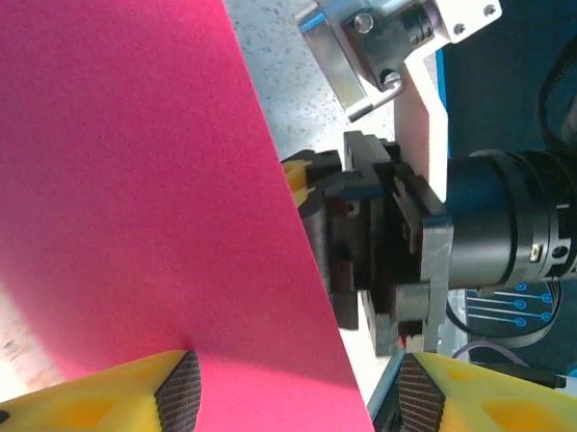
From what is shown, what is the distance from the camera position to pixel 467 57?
1.858ft

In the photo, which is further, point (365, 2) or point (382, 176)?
point (382, 176)

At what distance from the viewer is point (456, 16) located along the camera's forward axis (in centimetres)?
11.6

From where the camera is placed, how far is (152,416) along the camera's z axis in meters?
0.067

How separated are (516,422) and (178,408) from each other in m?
0.062

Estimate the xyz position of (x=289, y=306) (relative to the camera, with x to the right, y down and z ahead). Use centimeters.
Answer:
(0.0, 1.9, 8.6)

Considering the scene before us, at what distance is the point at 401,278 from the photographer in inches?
5.27

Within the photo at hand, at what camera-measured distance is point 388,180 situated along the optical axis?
0.156m

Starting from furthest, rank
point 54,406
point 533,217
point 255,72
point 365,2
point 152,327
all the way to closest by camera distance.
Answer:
point 255,72
point 533,217
point 365,2
point 152,327
point 54,406

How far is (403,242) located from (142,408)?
100 millimetres

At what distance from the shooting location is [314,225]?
0.140 meters

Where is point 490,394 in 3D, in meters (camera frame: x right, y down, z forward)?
(0.034, 0.030, 0.067)

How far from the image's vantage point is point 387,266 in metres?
0.145

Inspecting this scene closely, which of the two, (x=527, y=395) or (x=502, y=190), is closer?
(x=527, y=395)

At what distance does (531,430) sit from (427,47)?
4.10 inches

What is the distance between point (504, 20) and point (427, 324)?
54.1 cm

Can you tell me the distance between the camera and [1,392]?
0.413ft

